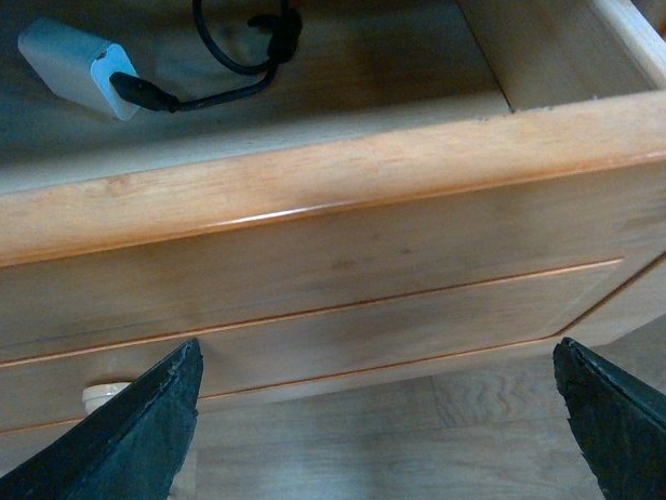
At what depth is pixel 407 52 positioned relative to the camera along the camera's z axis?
0.781 feet

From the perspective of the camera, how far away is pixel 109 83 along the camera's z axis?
0.704ft

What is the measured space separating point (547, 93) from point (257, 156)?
0.147m

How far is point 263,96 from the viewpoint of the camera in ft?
0.754

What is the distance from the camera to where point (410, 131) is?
7.2cm

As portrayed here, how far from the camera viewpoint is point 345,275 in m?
0.082

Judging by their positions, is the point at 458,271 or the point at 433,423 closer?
the point at 458,271

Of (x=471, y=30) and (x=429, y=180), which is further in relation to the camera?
(x=471, y=30)

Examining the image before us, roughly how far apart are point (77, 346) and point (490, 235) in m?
0.091

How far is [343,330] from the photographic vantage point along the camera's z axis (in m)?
0.108

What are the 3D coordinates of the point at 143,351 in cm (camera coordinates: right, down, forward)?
(-4.5, 2.4, 10.2)

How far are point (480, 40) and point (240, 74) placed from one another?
13.2 centimetres

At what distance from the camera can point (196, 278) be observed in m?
0.078

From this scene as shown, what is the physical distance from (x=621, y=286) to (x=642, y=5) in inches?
3.68

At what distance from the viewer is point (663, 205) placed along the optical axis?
0.265 ft

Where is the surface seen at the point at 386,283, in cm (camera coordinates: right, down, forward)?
(1.1, 0.7, 8.7)

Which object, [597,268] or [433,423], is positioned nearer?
[597,268]
